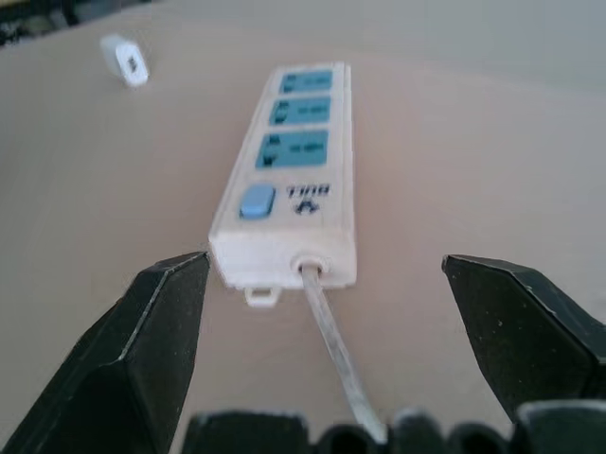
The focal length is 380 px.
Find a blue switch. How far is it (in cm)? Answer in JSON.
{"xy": [256, 201], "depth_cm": 15.9}
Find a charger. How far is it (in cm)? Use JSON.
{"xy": [122, 58], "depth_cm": 35.0}
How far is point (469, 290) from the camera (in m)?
0.091
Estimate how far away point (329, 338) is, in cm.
15.0
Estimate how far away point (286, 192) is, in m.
0.167
